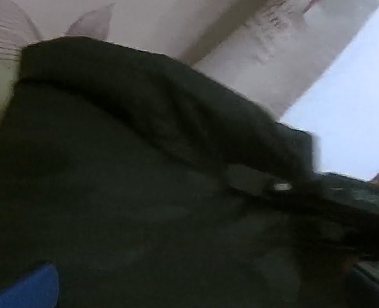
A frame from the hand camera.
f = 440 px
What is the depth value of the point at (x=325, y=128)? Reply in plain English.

Along the camera's viewing axis, the point at (x=325, y=128) is 893 mm out.

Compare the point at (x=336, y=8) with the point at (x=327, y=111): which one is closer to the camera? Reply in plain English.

In the depth comparison of the point at (x=336, y=8) and the point at (x=327, y=111), the closer one is the point at (x=336, y=8).

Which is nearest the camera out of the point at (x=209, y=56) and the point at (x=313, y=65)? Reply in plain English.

Of the point at (x=209, y=56) and the point at (x=313, y=65), the lower depth value goes to the point at (x=209, y=56).

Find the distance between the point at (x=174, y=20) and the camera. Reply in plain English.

The point at (x=174, y=20) is at a depth of 590 mm.

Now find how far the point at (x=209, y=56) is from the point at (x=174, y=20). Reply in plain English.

Straight-line distance, the point at (x=174, y=20) to the point at (x=209, y=56): 71 mm.

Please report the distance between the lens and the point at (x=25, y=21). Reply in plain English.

The distance from the camera to the point at (x=25, y=21) comes out to 510 mm.

